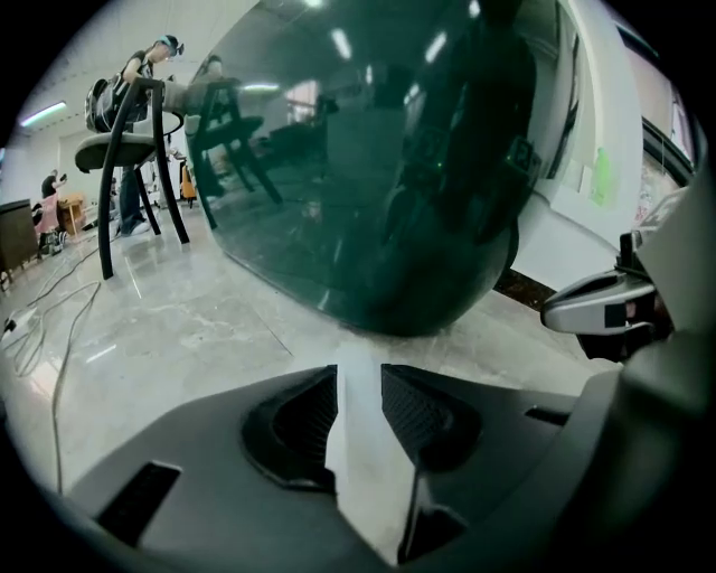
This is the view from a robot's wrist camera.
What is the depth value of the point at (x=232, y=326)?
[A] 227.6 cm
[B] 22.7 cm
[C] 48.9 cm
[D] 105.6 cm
[B] 22.7 cm
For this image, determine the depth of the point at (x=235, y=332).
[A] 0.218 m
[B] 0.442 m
[A] 0.218 m
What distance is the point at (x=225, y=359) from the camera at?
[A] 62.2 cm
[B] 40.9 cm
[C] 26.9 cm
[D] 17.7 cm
[D] 17.7 cm
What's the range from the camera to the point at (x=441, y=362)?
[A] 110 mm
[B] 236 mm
[B] 236 mm
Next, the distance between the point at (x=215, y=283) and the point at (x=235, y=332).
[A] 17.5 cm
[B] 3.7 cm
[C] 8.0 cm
[A] 17.5 cm
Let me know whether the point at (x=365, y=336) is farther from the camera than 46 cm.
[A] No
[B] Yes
[A] No
